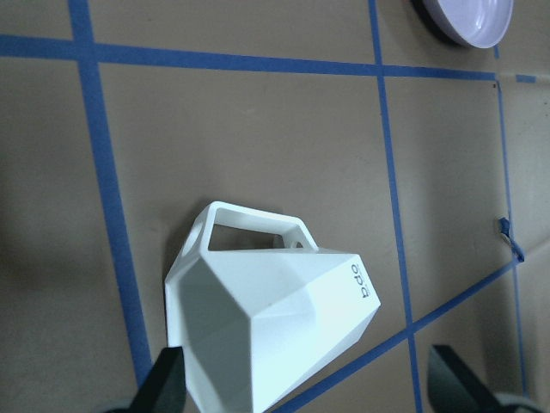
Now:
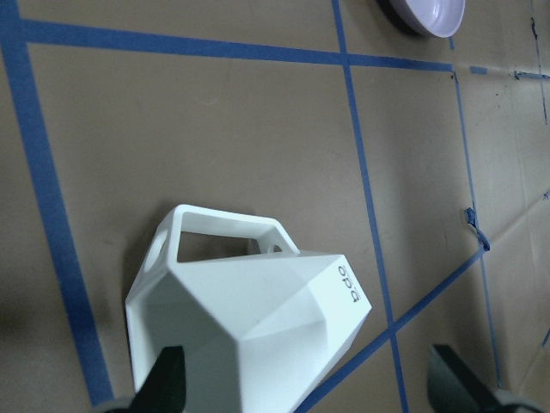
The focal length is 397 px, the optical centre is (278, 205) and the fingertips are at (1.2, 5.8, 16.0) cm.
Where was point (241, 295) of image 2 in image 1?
[258, 282]
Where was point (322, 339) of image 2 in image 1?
[327, 325]
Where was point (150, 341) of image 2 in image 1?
[183, 314]
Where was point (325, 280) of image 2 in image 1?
[336, 276]
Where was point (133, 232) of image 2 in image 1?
[175, 222]
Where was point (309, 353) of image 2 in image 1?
[315, 335]
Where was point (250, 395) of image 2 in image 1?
[259, 364]
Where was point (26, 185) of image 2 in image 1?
[91, 179]
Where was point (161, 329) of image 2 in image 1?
[193, 305]
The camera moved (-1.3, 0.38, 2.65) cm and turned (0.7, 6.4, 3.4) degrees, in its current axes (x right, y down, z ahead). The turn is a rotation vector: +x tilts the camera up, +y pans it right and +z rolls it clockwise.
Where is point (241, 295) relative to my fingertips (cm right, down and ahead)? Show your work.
In image 1: (258, 282)
Lens distortion: small
Corrected for the turn = (258, 282) rotated by (-0.7, -6.4, -3.4) degrees = (218, 290)
Disparity in x = 218 − 241 = -23 px
Pixels from centre = 218 − 278 = -60 px
Depth = (focal length × move right − pixels from centre × move ahead) / disparity = (397 × (-1.3) − (-60) × 2.65) / (-23) = (-516.1 − (-159)) / (-23) = -357.1 / (-23) = 15.5 cm
Right of the camera = (x − centre x) × depth / focal length = (241 − 278) × 15.5 / 397 = -1.4 cm
Down from the camera = (y − centre y) × depth / focal length = (295 − 205) × 15.5 / 397 = 3.5 cm
Offset = (right, down, depth) − fingertips = (-1.4, 3.5, 15.5) − (1.2, 5.8, 16.0) = (-2.6, -2.3, -0.5) cm
Would closing now pinch that exact spot? no
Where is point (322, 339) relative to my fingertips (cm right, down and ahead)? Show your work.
In image 1: (327, 325)
Lens distortion: small
Corrected for the turn = (327, 325) rotated by (-0.7, -6.4, -3.4) degrees = (290, 327)
Disparity in x = 290 − 322 = -32 px
Pixels from centre = 290 − 278 = 12 px
Depth = (focal length × move right − pixels from centre × move ahead) / disparity = (397 × (-1.3) − 12 × 2.65) / (-32) = (-516.1 − 31.8) / (-32) = -547.9 / (-32) = 17.1 cm
Right of the camera = (x − centre x) × depth / focal length = (322 − 278) × 17.1 / 397 = 1.9 cm
Down from the camera = (y − centre y) × depth / focal length = (339 − 205) × 17.1 / 397 = 5.8 cm
Offset = (right, down, depth) − fingertips = (1.9, 5.8, 17.1) − (1.2, 5.8, 16.0) = (0.7, 0.0, 1.1) cm
Would closing now pinch that exact spot? maybe
